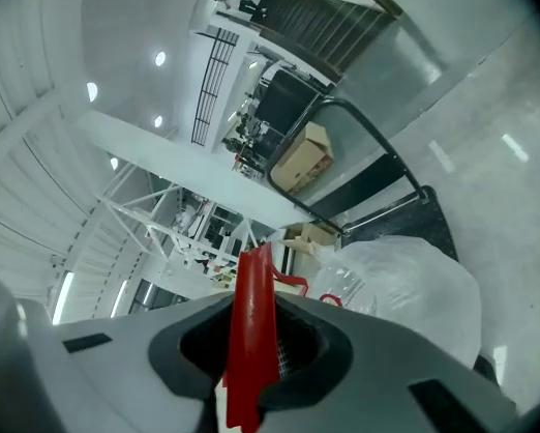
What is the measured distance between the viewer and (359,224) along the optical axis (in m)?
0.89

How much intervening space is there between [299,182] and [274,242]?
0.75 m

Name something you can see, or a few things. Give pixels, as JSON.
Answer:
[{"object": "jug", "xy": [410, 280]}, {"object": "red strip", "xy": [251, 321]}]

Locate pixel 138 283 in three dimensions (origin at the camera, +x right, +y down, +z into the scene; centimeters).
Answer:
(-468.9, 243.6, 425.1)

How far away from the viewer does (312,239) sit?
1139mm

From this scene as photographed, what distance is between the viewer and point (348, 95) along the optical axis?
141.2cm

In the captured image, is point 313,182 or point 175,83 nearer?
point 313,182

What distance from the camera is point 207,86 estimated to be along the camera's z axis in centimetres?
507.3

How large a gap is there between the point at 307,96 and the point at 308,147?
1.25m

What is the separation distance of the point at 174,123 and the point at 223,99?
3.16 m

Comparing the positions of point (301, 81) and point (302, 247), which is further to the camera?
point (301, 81)

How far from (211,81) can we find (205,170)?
21.408 feet

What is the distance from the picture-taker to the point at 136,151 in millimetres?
1003

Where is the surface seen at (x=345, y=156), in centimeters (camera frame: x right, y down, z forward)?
(58.4, -45.6, 111.6)

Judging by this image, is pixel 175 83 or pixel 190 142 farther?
pixel 190 142

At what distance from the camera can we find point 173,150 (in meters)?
1.14

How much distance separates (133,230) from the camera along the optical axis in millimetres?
1550

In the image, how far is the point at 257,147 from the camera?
11.093ft
